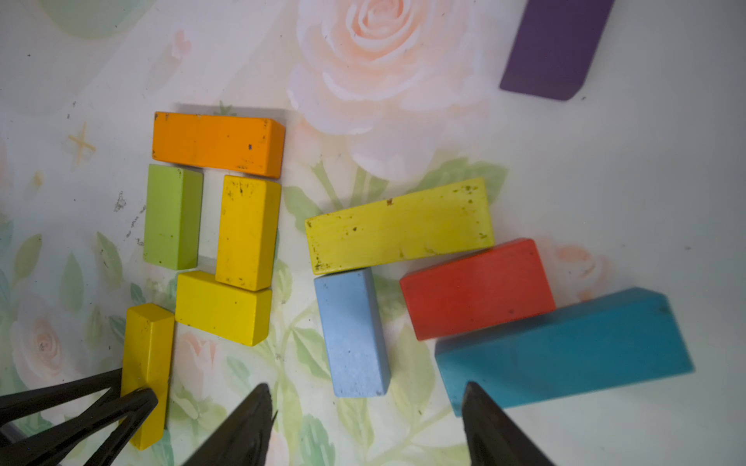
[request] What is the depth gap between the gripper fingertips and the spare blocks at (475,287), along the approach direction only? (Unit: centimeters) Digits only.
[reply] 3.3
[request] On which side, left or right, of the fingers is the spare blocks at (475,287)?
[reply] right
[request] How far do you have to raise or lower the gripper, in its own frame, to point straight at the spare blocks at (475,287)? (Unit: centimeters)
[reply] up 1.9
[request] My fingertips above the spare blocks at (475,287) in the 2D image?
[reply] no
